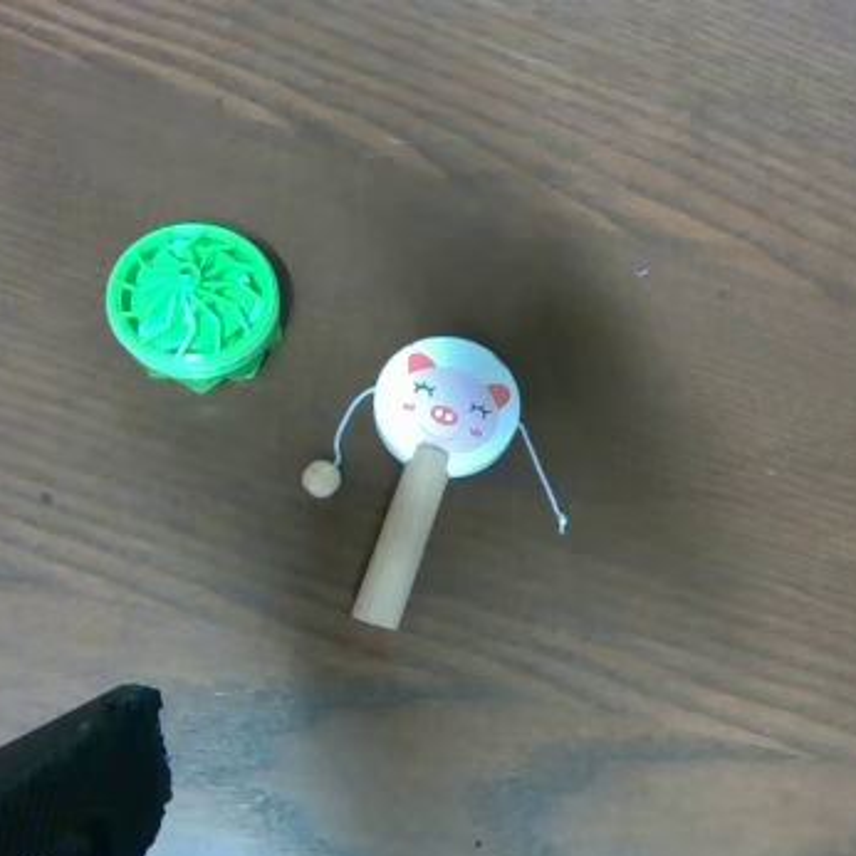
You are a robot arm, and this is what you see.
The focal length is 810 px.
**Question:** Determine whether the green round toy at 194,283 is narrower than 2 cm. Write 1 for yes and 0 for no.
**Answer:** 0

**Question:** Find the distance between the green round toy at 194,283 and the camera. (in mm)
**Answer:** 252 mm

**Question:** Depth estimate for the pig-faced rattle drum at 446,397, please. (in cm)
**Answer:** 27.5 cm

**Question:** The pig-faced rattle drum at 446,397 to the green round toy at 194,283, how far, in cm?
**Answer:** 8.7 cm

